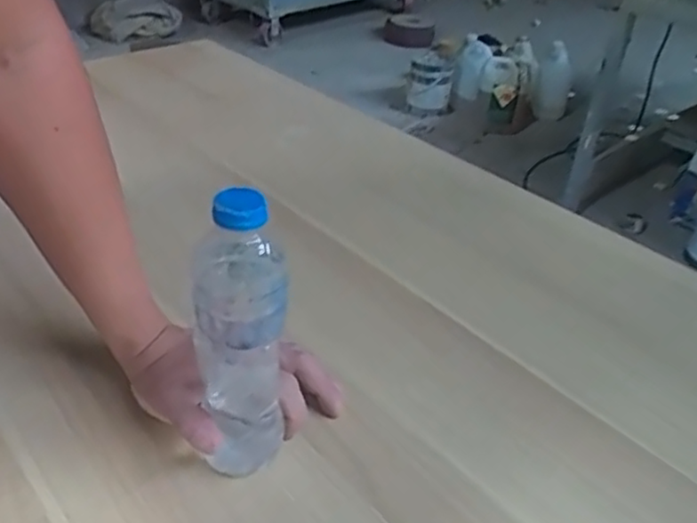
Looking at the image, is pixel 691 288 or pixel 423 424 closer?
pixel 423 424

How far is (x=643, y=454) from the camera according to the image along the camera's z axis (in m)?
0.538

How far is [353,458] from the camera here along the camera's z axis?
20.18 inches

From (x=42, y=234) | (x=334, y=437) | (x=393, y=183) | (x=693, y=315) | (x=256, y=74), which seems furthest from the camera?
(x=256, y=74)

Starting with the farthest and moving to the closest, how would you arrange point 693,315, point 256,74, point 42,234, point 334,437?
point 256,74, point 693,315, point 334,437, point 42,234

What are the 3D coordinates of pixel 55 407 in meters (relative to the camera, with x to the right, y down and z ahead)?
(-0.235, 0.117, 0.532)

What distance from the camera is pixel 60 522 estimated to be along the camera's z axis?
0.450 m

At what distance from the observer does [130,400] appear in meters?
0.543

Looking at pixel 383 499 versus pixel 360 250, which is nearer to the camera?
pixel 383 499

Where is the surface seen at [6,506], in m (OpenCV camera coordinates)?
(-0.235, 0.168, 0.455)

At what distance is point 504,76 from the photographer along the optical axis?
2332 millimetres

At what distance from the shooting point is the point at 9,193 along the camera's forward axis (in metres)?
0.446

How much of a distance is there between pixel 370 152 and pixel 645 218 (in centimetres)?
177.3

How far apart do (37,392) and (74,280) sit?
117 mm

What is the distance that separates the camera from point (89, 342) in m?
0.594

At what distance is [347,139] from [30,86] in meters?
0.538

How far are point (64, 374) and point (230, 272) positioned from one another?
0.683 ft

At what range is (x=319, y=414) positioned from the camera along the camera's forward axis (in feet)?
1.773

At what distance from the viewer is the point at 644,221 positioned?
7.745 feet

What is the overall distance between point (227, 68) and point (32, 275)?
548 millimetres

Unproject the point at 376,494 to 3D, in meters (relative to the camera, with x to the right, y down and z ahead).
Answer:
(0.020, 0.167, 0.489)

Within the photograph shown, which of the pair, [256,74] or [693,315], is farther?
[256,74]

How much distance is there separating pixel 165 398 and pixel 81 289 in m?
0.102
